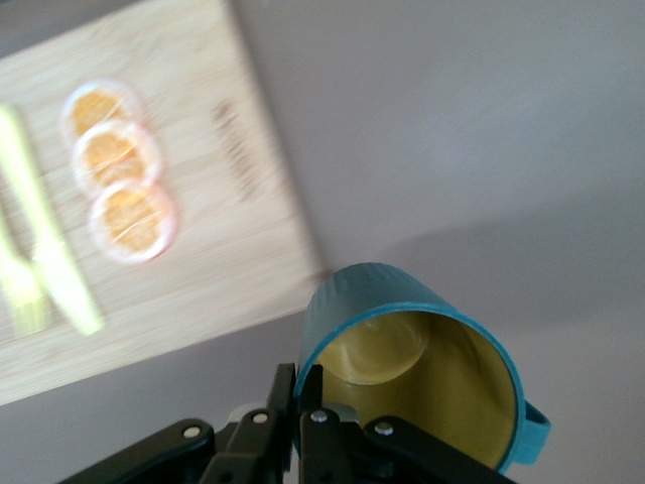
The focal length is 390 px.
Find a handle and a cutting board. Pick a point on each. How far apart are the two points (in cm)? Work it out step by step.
Handle: at (536, 429), depth ≈ 15.4 cm
Cutting board: at (240, 267), depth ≈ 27.6 cm
Gap across the image ≈ 15.5 cm
Depth gap = 27.6 − 15.4 = 12.2 cm
Straight-line distance = √(gap across the image² + depth gap²) = √(15.5² + 12.2²) = 19.7 cm
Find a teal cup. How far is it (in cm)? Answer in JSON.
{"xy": [397, 352], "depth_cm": 23.2}
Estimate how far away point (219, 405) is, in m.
0.302
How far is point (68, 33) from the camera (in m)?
0.268
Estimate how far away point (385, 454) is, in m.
0.102
